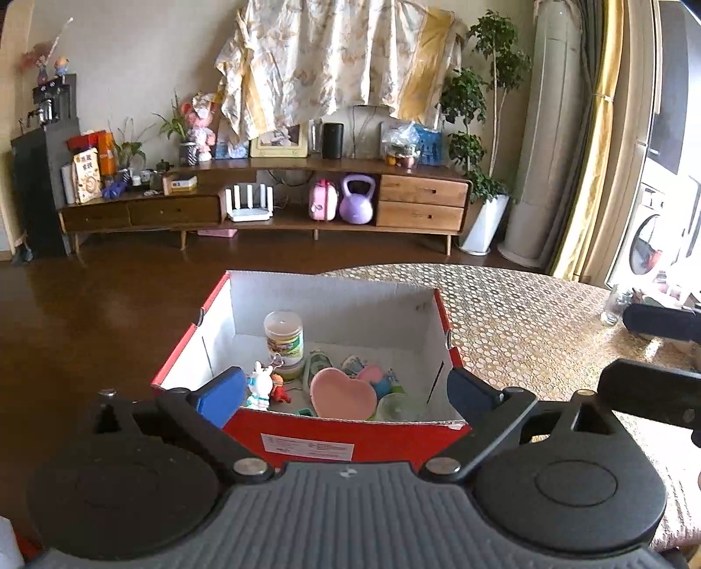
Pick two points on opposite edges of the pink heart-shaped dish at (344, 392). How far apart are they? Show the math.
Physical span: about 7.5 cm
Edges: (309, 391), (376, 396)
Span in the image = sqrt((376 - 309)^2 + (396 - 391)^2) = 67 px
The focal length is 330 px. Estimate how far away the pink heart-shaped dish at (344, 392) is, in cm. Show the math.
Depth = focal length * physical span / span in the image = 330 * 7.5 / 67 = 36.9 cm
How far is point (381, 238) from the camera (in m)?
2.024
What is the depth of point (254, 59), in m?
1.395
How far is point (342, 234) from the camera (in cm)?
201.9
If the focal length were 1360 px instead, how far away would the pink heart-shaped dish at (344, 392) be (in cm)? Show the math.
Depth = focal length * physical span / span in the image = 1360 * 7.5 / 67 = 152.2 cm
